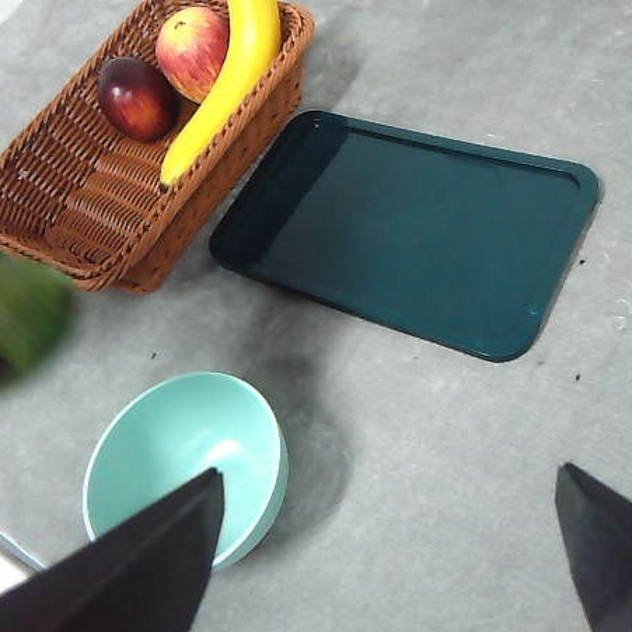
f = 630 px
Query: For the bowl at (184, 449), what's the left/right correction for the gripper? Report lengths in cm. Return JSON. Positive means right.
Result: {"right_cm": -13.7}
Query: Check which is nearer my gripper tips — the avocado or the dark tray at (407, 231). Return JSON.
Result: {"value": "avocado"}
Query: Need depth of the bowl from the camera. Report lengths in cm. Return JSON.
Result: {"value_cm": 42.0}
